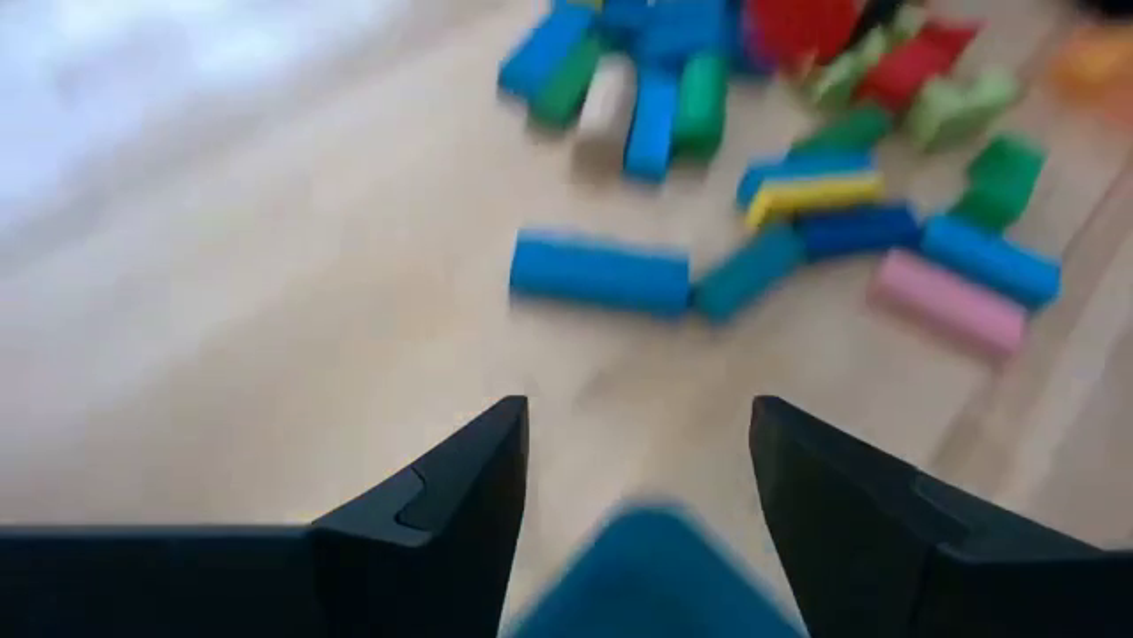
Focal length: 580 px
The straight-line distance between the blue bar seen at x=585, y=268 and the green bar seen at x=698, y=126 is 117mm.
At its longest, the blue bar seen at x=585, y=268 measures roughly 91mm.
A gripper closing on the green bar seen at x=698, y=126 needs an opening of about 28mm.
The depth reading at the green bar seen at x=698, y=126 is 334mm.
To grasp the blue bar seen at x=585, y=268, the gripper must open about 34mm.
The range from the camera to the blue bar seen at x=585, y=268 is 292mm.
